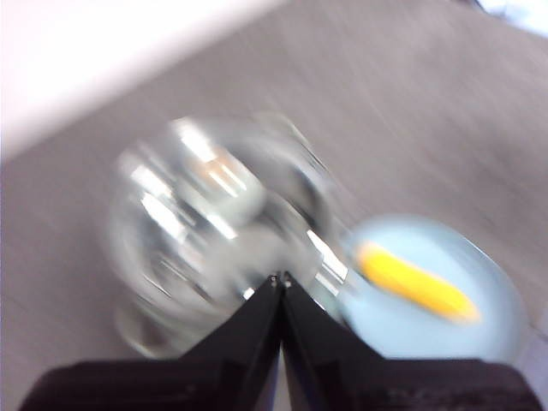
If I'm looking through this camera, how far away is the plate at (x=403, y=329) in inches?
17.8 inches

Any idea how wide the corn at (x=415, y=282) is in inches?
1.7 inches

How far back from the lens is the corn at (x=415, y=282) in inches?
18.2 inches

